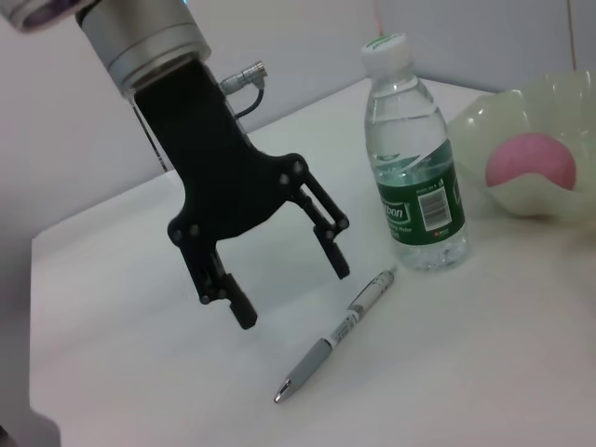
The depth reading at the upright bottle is 40.6 cm.
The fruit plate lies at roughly 42.0 cm from the camera.
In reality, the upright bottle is 5.9 cm wide.
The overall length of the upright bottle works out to 18.1 cm.
